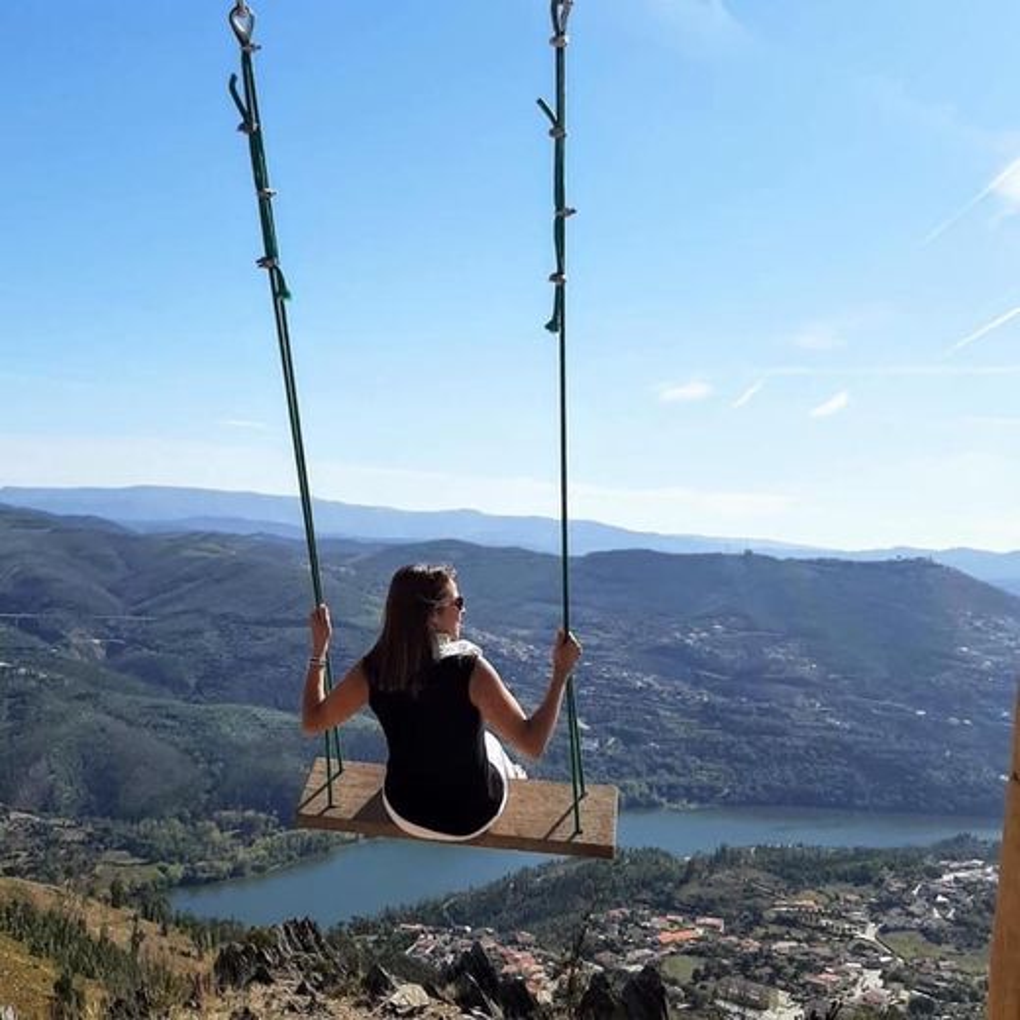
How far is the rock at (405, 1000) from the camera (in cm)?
850.0
